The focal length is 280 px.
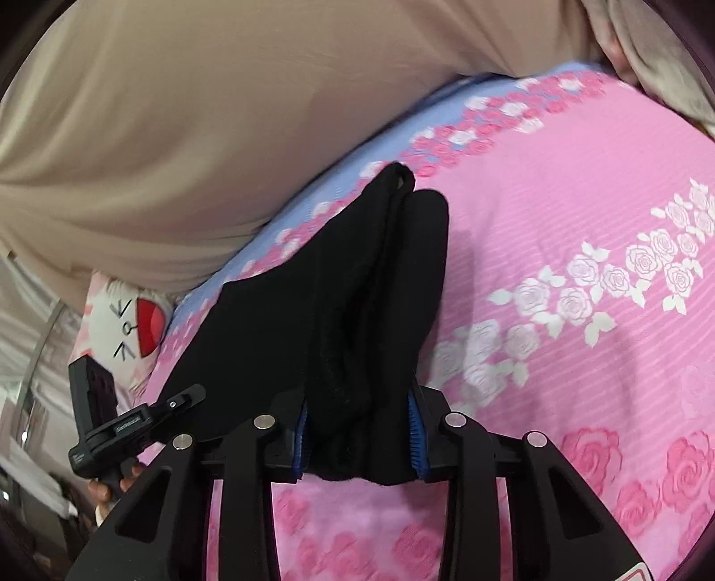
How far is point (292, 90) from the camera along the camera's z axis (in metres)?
0.286

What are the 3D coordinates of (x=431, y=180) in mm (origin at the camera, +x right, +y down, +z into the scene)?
(75, -128, 275)

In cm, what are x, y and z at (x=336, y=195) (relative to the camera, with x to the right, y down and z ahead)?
(-3.9, -15.9, 40.6)

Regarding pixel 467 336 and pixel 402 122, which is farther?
pixel 402 122

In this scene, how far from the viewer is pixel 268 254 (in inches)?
17.97

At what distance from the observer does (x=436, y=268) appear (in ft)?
0.464

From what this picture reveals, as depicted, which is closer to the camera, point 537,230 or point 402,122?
point 537,230

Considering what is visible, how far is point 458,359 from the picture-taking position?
6.12 inches

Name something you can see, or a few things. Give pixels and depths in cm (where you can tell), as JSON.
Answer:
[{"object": "cartoon-face pillow", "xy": [130, 322], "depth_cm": 62.9}, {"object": "pants", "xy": [312, 313]}]

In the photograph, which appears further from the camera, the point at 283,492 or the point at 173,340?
the point at 173,340

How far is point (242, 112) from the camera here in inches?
11.86

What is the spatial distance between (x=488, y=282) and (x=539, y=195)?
0.296 feet

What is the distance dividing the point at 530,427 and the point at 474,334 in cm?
6.7

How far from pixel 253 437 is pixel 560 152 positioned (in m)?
0.298

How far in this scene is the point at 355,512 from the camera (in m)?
0.135

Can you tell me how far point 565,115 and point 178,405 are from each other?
520 millimetres

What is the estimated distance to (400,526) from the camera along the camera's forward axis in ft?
0.377

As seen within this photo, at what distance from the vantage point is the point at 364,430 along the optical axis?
0.335 ft
